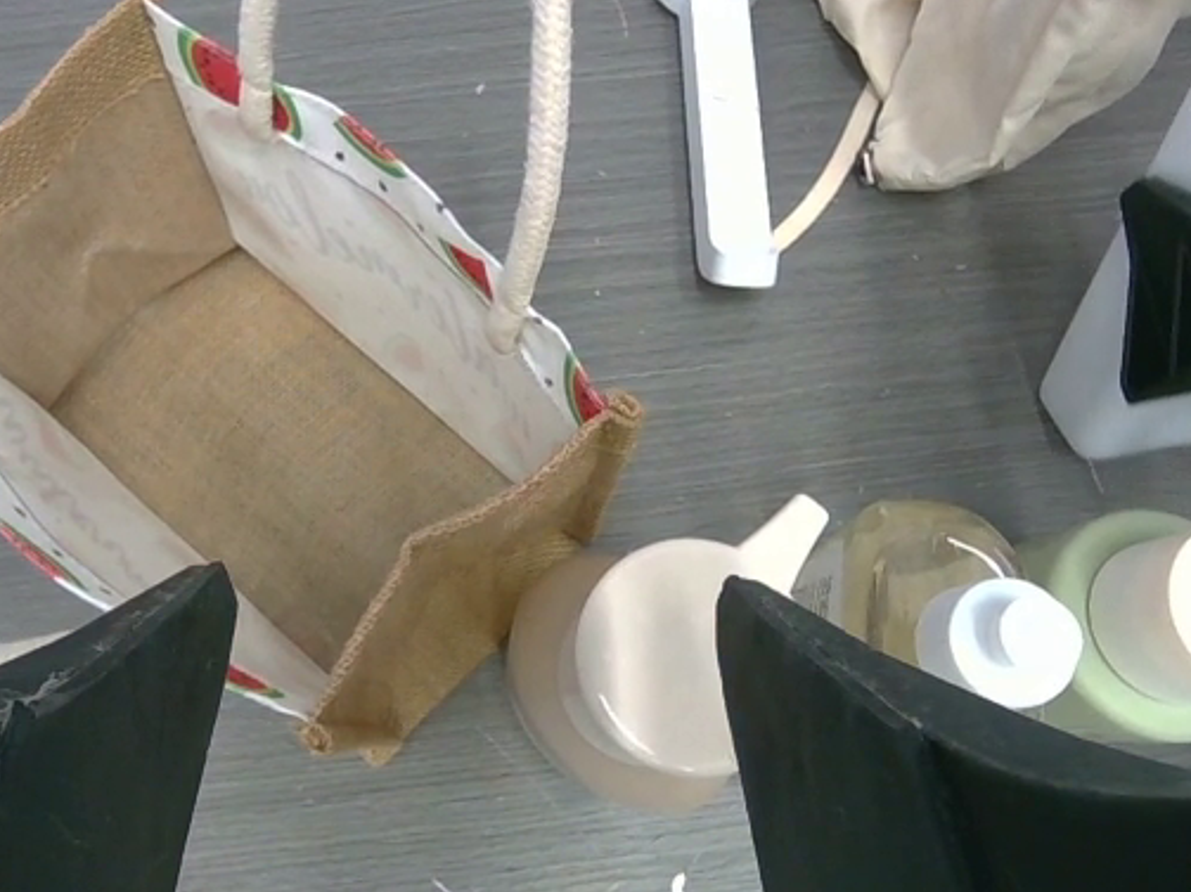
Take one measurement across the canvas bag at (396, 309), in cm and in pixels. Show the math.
Actual size: about 21.3 cm
Edges: (36, 88), (629, 453)
Size in the image = sqrt((629 - 36)^2 + (453 - 88)^2) = 696 px
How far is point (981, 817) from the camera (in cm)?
7.1
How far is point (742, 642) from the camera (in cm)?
13.6
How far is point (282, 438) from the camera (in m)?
0.409
